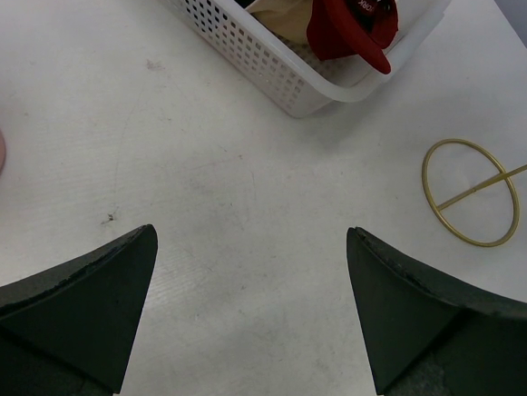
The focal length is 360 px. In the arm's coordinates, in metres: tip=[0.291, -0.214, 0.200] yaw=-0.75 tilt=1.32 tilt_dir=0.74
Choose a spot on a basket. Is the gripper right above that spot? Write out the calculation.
Basket: pixel (248, 54)
Spot straight below the gripper: (198, 294)
Offset right in the picture: about 0.020 m
Offset up in the picture: about 0.219 m
Picture right, in the arm's axes = (cos(yaw), sin(yaw)) = (cos(-0.75), sin(-0.75)) = (0.732, -0.682)
Picture up, in the arm's axes = (-sin(yaw), cos(yaw)) = (0.682, 0.732)
Move = offset right * picture right + offset up * picture up = 0.020 * (0.732, -0.682) + 0.219 * (0.682, 0.732) = (0.164, 0.147) m
Goal = tip + move = (0.291, -0.214) + (0.164, 0.147) = (0.455, -0.067) m
Length of the move = sqrt(0.164^2 + 0.147^2) = 0.220 m
Lined up (within 0.02 m)? 0.220 >= 0.02, so no
